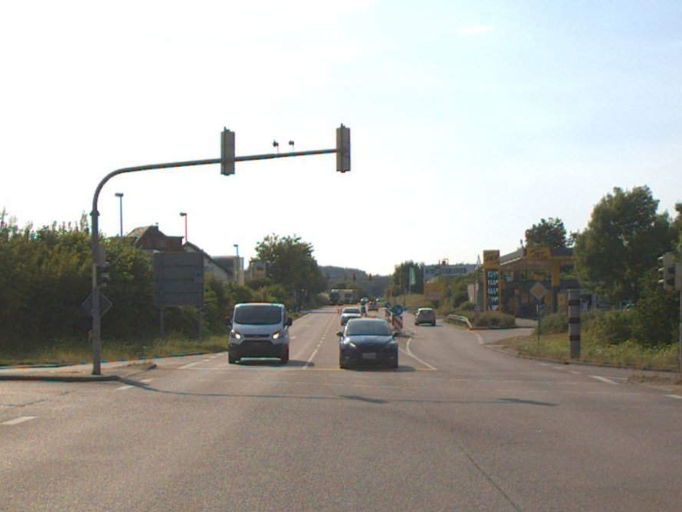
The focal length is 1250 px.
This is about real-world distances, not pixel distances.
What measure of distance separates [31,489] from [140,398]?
13.1 m

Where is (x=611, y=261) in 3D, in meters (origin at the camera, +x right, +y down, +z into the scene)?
(15.56, 0.28, 71.45)

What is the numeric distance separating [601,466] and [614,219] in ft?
199

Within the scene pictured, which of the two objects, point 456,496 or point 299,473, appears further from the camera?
point 299,473

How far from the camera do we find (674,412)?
69.3 feet

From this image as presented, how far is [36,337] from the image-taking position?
5334cm

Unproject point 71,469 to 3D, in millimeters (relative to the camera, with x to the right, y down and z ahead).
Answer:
(-2820, 2129, 13021)

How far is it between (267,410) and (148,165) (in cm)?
1418

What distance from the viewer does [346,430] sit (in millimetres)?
17799

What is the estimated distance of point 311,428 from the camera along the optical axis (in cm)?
1806

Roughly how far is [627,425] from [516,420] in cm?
184

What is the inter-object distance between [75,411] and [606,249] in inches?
2140

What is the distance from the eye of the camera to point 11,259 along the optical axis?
5329 cm

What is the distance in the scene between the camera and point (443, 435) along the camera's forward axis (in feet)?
55.6

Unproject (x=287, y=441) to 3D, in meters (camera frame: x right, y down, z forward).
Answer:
(-0.69, 2.29, 16.08)

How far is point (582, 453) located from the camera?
48.6ft

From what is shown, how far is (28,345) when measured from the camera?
52206mm

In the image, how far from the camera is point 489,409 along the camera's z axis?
22.0 metres

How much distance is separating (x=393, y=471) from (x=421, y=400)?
37.8 ft

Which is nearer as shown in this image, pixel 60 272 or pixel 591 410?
pixel 591 410

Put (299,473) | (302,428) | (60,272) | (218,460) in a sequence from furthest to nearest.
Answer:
1. (60,272)
2. (302,428)
3. (218,460)
4. (299,473)

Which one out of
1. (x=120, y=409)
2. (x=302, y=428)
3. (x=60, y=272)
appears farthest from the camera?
(x=60, y=272)

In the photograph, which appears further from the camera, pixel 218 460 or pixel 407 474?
pixel 218 460
